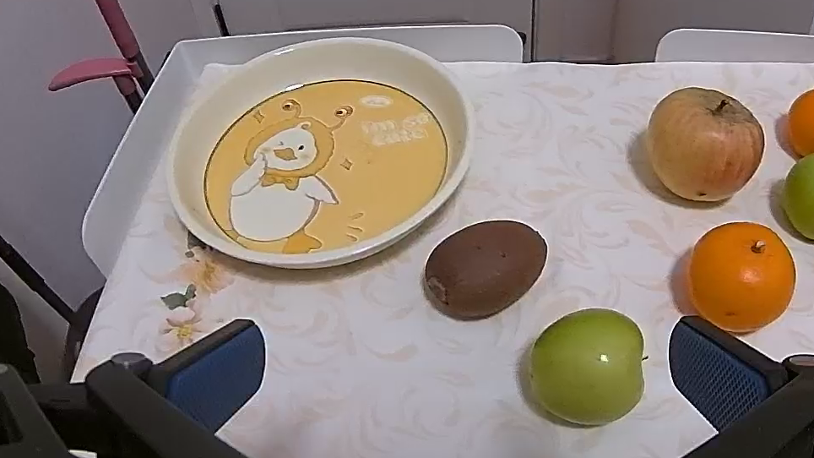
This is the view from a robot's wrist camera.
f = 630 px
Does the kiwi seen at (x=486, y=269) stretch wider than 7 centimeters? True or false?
false

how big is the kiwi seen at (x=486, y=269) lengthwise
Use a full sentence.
The longest visible dimension of the kiwi seen at (x=486, y=269) is 6.9 centimeters.

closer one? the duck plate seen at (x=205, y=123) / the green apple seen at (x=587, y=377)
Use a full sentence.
Comparing the duck plate seen at (x=205, y=123) and the green apple seen at (x=587, y=377), the smaller distance from the camera belongs to the green apple.

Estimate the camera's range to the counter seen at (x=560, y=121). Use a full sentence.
Looking through the camera, the counter seen at (x=560, y=121) is about 44.3 centimeters away.

